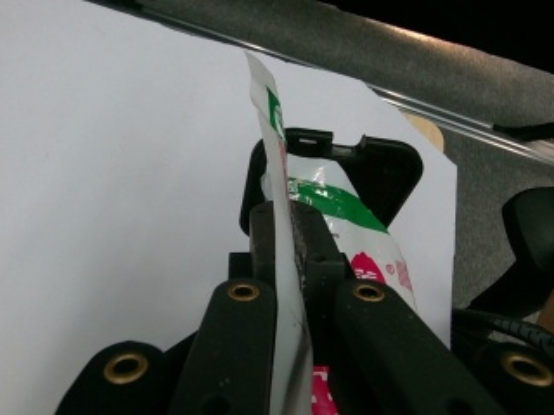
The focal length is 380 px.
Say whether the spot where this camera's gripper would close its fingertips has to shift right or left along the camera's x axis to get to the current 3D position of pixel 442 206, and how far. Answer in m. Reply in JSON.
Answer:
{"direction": "right", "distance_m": 0.144}

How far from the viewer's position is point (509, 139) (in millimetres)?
1393

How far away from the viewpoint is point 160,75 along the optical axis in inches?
13.87

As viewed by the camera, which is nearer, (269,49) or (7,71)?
(7,71)

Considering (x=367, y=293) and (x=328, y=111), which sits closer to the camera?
(x=367, y=293)

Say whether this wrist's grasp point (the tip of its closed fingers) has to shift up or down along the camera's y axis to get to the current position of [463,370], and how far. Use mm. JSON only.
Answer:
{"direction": "down", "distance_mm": 17}

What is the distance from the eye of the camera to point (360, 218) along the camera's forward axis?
0.123 m

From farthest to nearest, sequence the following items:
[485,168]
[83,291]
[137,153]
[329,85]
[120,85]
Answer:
[485,168]
[329,85]
[120,85]
[137,153]
[83,291]

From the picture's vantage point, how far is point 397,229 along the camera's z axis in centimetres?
32.4

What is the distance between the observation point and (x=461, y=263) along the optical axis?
1.143 meters

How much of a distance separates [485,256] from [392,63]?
0.797m

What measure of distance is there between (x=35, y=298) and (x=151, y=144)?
0.490 feet

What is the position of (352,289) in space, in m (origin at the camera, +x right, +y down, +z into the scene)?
(0.015, 0.017, 0.077)

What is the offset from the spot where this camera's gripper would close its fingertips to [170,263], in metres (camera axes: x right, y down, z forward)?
(-0.081, 0.035, 0.161)

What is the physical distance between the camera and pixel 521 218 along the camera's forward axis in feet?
1.134

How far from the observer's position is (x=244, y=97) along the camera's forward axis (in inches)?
14.14

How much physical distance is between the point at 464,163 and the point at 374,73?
1.519ft

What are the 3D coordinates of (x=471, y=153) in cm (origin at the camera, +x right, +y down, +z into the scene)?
(67.0, -18.9, 134.5)

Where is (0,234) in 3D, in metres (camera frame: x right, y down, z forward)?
(-0.203, 0.020, 0.259)

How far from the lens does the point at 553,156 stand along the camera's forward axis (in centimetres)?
140.0

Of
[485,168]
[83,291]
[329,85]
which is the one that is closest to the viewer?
[83,291]

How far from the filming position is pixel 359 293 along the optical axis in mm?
78

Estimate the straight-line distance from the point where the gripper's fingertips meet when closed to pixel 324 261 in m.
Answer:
0.030

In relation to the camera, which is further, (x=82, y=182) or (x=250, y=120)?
(x=250, y=120)

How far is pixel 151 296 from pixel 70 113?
18.2 centimetres

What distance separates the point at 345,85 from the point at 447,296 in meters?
0.223

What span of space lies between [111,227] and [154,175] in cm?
5.6
